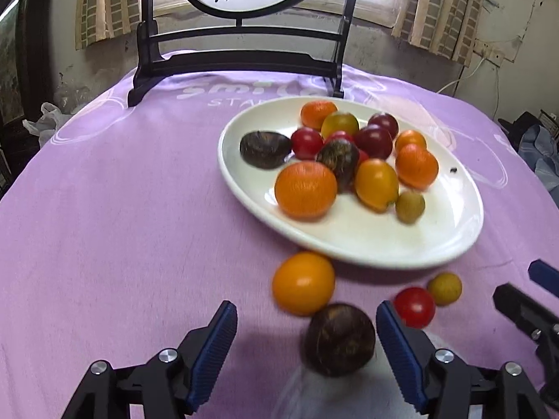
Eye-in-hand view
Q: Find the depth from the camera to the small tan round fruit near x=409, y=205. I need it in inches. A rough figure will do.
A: 8 inches
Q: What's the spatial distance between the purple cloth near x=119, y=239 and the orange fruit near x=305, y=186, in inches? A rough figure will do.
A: 6 inches
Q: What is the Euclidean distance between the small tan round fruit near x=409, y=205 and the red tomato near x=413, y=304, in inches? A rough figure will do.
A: 3 inches
